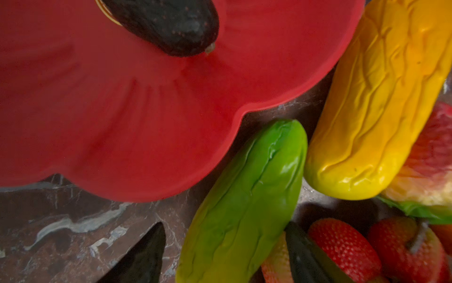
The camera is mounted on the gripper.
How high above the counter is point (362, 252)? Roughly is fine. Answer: Approximately 3 cm
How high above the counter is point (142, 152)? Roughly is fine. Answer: Approximately 4 cm
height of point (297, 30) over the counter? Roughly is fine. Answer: Approximately 4 cm
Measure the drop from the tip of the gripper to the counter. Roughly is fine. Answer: Approximately 3 cm
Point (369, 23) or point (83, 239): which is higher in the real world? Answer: Point (369, 23)
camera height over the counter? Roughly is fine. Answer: Approximately 12 cm
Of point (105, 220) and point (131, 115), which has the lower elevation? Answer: Point (105, 220)
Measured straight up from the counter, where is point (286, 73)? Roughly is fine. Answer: Approximately 4 cm
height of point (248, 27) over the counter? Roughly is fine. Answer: Approximately 2 cm
